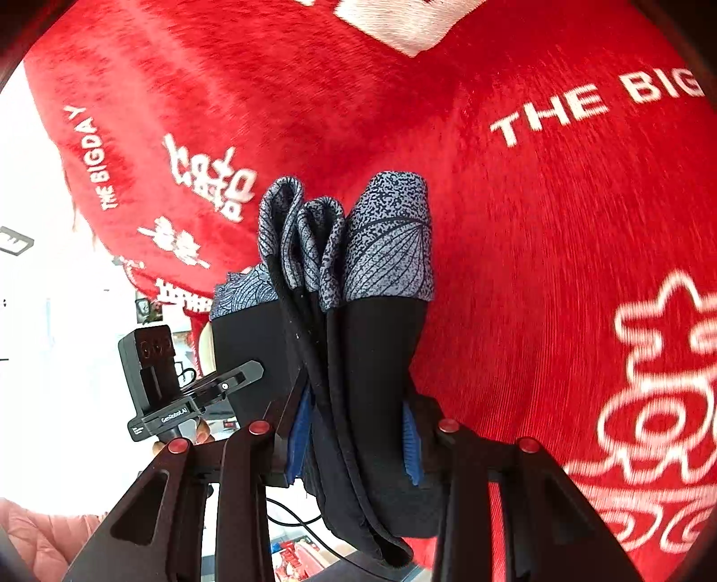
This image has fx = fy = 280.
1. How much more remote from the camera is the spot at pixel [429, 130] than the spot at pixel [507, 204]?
Approx. 4.8 cm
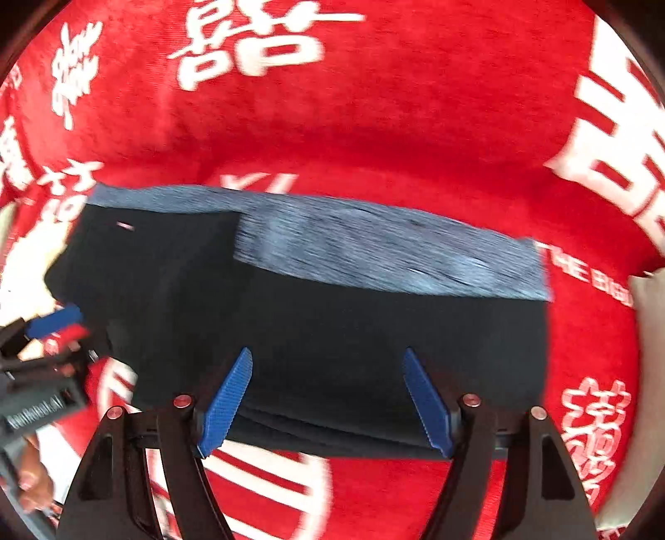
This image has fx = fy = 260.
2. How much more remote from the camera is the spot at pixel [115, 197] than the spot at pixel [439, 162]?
Approx. 6.0 cm
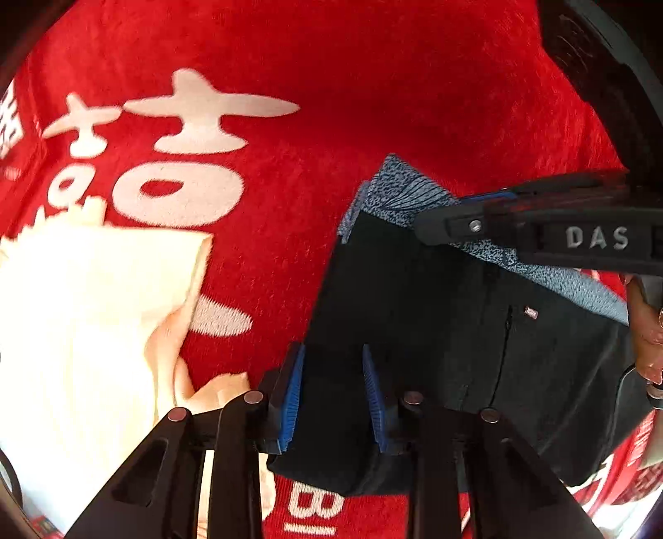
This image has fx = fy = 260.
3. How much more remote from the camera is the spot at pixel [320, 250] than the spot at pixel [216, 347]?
Approx. 2.4 cm
